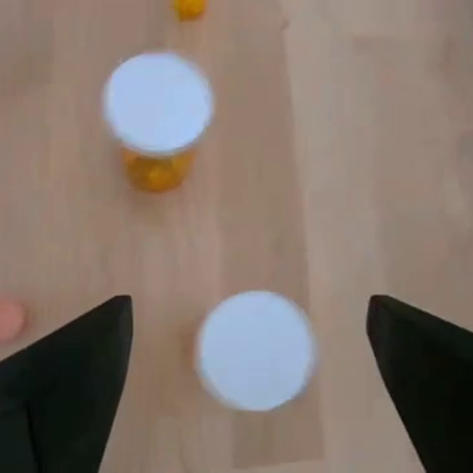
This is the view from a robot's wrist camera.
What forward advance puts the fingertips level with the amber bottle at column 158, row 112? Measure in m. 0.086m
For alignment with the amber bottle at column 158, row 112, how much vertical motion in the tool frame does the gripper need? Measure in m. 0.043m up
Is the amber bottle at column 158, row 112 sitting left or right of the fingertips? left
